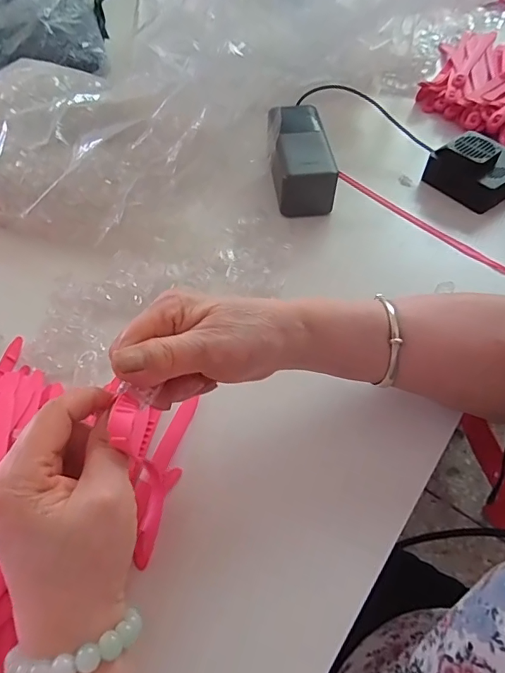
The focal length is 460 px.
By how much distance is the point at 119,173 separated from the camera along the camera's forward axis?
1.520ft

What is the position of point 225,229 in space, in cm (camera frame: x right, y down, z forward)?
(-2.7, -10.7, 45.1)

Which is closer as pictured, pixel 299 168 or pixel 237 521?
pixel 237 521

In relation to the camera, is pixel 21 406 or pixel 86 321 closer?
pixel 21 406

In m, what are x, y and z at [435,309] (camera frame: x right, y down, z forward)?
(0.119, -0.019, 0.308)

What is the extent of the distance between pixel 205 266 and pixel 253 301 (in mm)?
158

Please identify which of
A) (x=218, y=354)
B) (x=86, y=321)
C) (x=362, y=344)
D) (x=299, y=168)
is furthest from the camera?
(x=299, y=168)

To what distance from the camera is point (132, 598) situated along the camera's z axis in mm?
285

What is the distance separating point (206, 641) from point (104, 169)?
415 mm

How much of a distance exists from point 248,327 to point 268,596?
184 mm

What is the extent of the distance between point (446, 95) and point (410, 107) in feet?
0.168

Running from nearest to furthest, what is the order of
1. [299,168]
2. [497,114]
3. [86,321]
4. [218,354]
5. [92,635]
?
[92,635] → [218,354] → [86,321] → [299,168] → [497,114]

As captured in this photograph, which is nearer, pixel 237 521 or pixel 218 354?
pixel 218 354

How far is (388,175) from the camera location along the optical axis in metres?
0.517

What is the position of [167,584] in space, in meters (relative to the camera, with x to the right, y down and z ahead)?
(-0.054, 0.154, 0.299)

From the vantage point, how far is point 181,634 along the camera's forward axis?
0.286 m

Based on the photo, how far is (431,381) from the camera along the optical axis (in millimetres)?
310

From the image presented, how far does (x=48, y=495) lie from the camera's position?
0.205 metres

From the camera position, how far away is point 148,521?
294 mm

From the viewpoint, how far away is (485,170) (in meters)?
0.455

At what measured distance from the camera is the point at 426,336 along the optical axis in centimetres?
29.8

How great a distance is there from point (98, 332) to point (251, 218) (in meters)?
0.188

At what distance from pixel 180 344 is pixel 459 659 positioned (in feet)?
0.650
